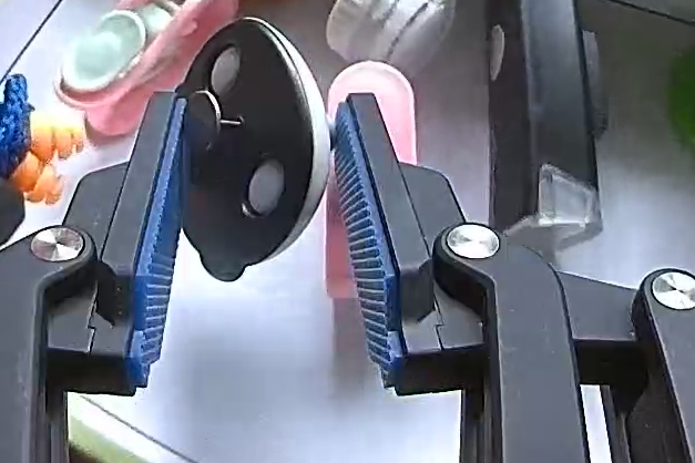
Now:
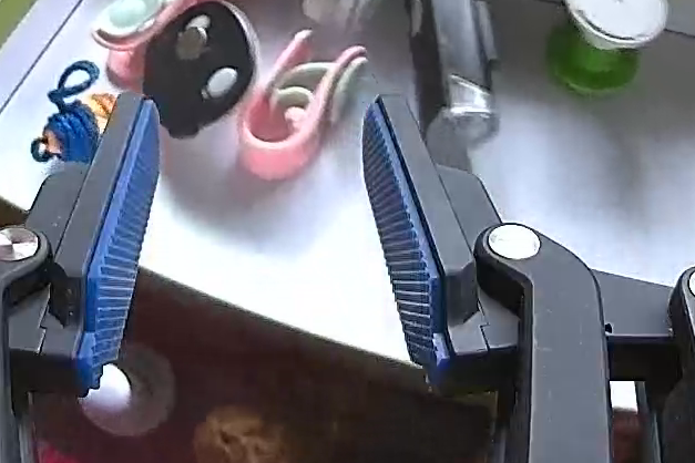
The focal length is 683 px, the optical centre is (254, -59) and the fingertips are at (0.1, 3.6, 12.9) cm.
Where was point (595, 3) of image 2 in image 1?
out of view
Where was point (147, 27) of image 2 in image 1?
[131, 70]
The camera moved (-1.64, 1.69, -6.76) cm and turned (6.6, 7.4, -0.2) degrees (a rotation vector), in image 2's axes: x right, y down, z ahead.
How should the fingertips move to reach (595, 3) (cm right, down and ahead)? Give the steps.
Match in image 1: out of view, so can't triangulate
Depth by eye ≈ 19.0 cm
Right of the camera ≈ 10.4 cm
Down from the camera ≈ 1.9 cm
Offset = (right, down, depth) - fingertips = (10.4, 1.9, 19.0) - (0.1, 3.6, 12.9) = (10.3, -1.7, 6.1) cm
Between the fingers? no
